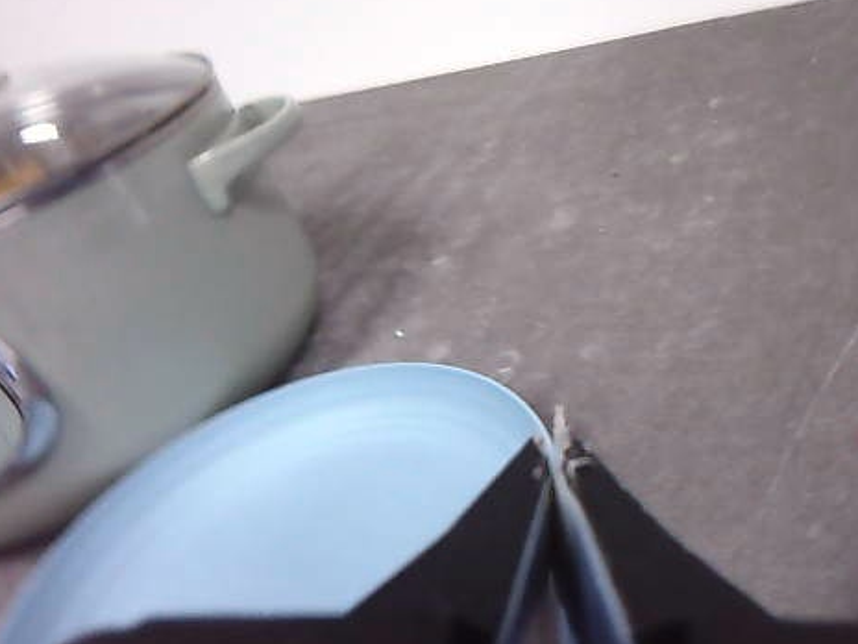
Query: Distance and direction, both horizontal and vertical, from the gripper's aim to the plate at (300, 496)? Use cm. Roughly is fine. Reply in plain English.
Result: Relative to where the gripper currently aims, the plate at (300, 496) lies 10 centimetres to the left and 12 centimetres down.
